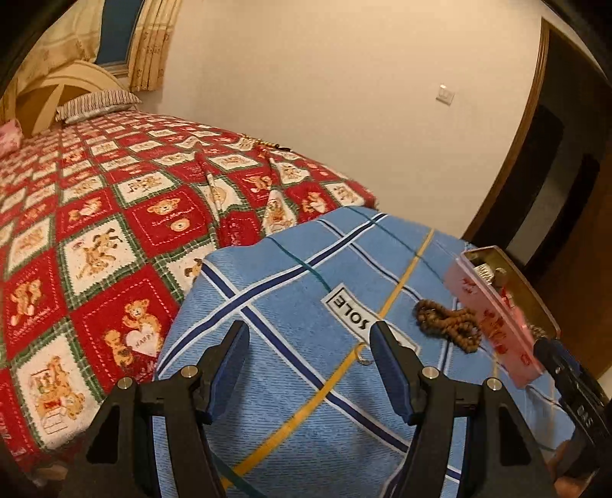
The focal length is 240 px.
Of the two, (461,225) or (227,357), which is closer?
(227,357)

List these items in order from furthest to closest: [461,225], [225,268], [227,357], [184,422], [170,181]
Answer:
[461,225], [170,181], [225,268], [227,357], [184,422]

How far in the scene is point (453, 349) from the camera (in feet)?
0.63

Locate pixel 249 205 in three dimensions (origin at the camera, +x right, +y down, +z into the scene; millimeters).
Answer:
(-74, -73, 283)

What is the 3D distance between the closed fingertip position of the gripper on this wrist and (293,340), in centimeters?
2.3

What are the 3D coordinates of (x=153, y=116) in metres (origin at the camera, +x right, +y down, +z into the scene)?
(-0.696, -0.664, 0.731)

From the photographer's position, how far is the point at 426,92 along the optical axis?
866mm

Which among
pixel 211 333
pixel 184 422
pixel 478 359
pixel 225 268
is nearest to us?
pixel 184 422

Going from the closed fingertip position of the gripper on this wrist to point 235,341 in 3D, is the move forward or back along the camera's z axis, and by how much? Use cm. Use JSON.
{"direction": "back", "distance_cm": 3.2}

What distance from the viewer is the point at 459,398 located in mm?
61

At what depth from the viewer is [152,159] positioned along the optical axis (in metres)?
0.34

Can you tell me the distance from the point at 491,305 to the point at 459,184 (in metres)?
1.12

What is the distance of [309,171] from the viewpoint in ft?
1.39

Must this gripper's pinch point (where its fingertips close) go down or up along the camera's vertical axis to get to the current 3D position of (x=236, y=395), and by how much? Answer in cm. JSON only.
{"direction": "down", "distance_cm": 3.6}

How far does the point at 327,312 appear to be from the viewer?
0.18 metres

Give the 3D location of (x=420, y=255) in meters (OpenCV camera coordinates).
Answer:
(0.149, -0.011, 0.290)

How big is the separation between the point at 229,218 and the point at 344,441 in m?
0.23

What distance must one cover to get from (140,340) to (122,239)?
0.11 metres

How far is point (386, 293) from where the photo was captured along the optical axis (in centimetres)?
22.5

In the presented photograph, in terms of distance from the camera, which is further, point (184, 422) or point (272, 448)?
point (272, 448)

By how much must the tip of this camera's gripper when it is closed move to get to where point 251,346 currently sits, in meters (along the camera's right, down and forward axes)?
(-0.034, 0.014, 0.001)

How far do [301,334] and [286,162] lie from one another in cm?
36.0

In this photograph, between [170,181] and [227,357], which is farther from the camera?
[170,181]

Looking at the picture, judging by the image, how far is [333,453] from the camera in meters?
0.10

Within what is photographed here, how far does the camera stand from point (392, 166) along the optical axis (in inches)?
46.40

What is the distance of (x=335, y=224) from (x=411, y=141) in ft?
3.68

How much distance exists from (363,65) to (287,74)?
49.6 centimetres
